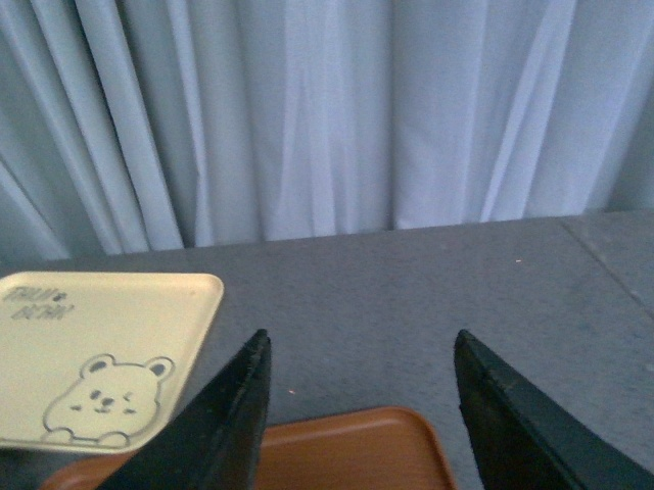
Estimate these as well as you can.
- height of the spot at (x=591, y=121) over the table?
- The spot at (x=591, y=121) is 14.3 centimetres above the table.
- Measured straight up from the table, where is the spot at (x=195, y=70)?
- Measured up from the table, the spot at (x=195, y=70) is at 23.0 centimetres.
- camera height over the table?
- The camera is 31.2 centimetres above the table.
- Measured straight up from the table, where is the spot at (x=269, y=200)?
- The spot at (x=269, y=200) is 6.5 centimetres above the table.
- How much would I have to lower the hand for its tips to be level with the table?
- The fingertips are 23.5 centimetres off the table.
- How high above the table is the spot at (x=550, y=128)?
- Relative to the table, the height of the spot at (x=550, y=128) is 13.4 centimetres.
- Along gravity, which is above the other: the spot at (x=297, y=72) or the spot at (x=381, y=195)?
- The one that's higher is the spot at (x=297, y=72).
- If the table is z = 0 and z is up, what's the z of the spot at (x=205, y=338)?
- The spot at (x=205, y=338) is 0.0 centimetres above the table.
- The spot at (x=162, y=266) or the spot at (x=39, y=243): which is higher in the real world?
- Of the spot at (x=162, y=266) and the spot at (x=39, y=243), the spot at (x=39, y=243) is higher.
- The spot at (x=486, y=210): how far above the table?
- Measured up from the table, the spot at (x=486, y=210) is at 2.4 centimetres.
